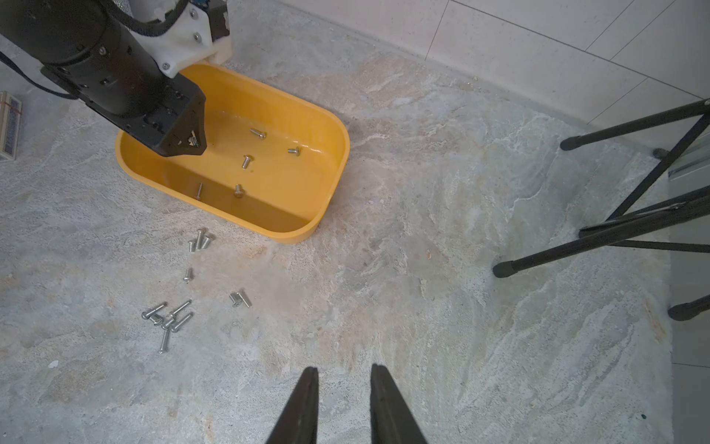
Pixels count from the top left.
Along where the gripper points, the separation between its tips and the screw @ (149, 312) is 156 millimetres.
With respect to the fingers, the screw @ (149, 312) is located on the left.
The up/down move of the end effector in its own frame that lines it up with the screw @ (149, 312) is 114 millimetres down.
